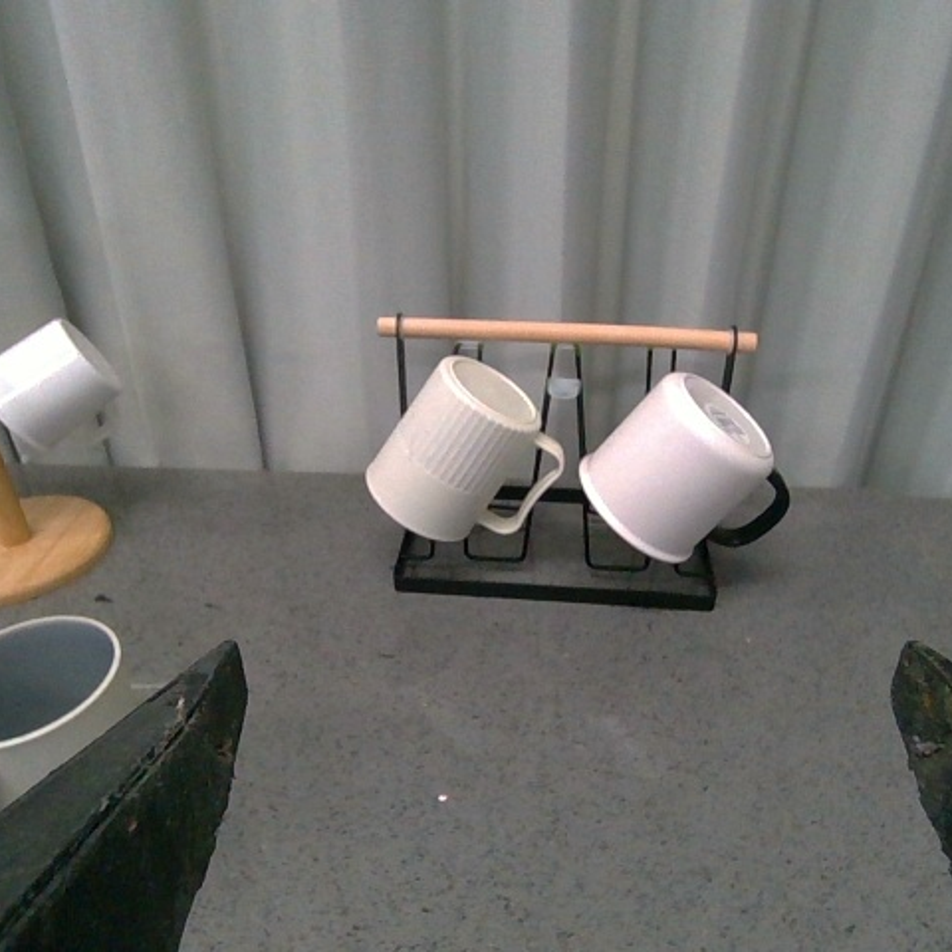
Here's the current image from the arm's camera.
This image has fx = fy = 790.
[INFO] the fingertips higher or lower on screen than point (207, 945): higher
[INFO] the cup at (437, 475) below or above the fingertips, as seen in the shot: above
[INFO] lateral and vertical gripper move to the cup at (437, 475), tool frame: left by 42mm / down by 171mm
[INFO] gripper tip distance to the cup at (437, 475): 395mm
